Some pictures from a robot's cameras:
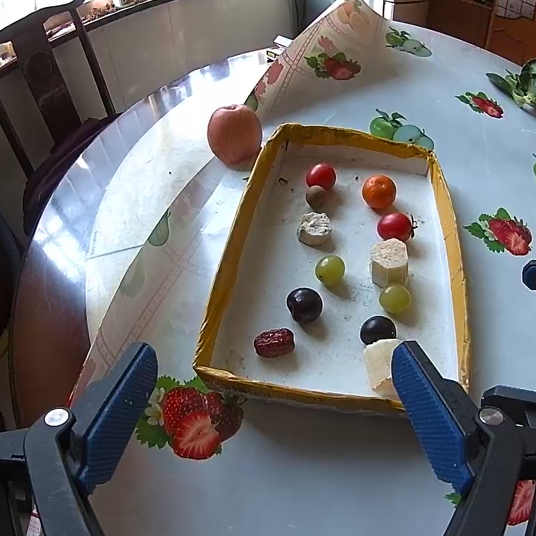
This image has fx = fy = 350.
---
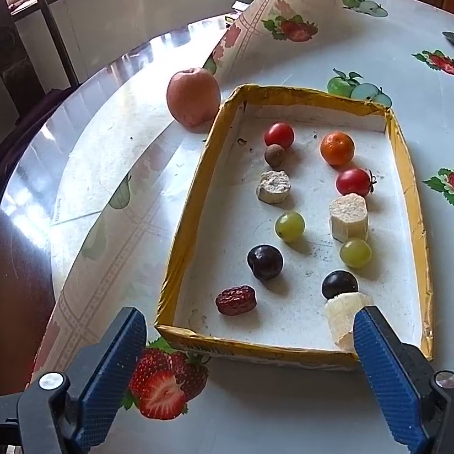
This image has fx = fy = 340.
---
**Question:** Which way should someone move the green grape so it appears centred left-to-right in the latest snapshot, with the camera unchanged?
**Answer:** Left

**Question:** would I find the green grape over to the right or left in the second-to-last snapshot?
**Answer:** Right

